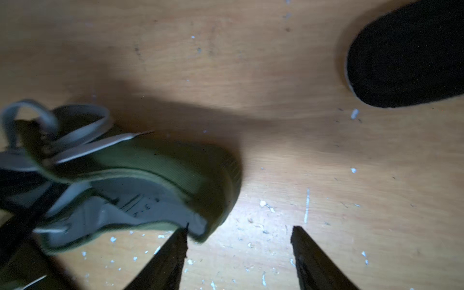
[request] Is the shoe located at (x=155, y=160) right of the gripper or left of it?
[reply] left
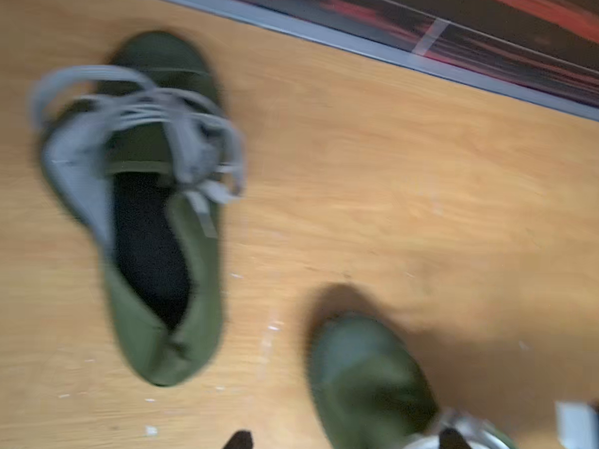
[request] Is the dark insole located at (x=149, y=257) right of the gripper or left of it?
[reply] left
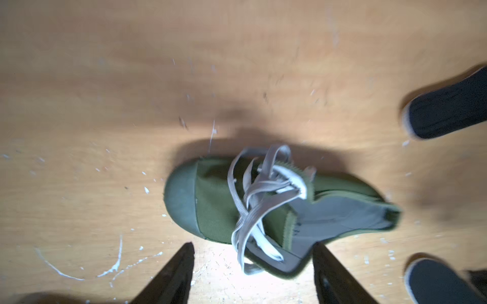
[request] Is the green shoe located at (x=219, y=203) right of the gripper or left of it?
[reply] left
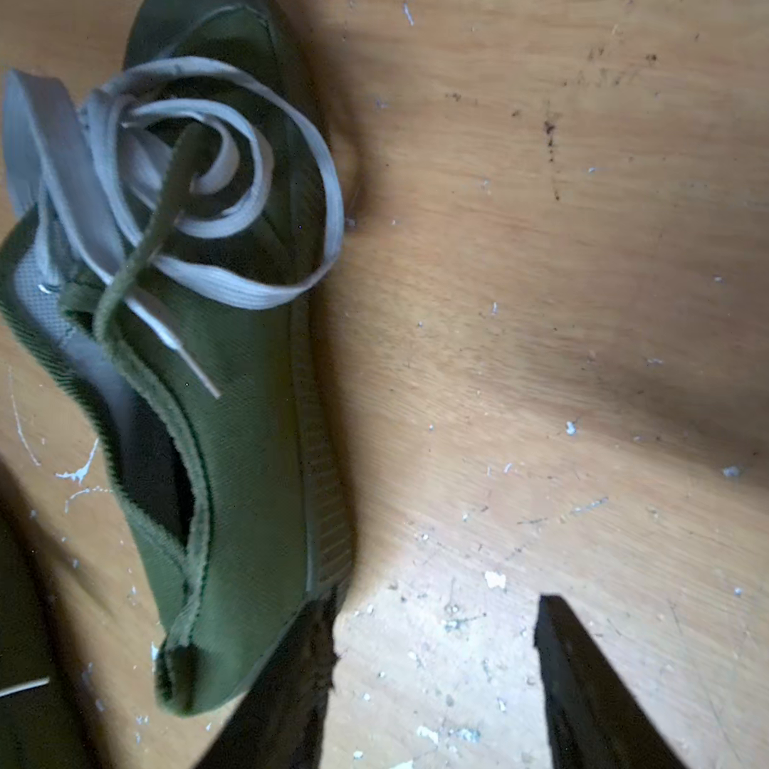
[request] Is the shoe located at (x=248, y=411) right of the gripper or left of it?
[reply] left
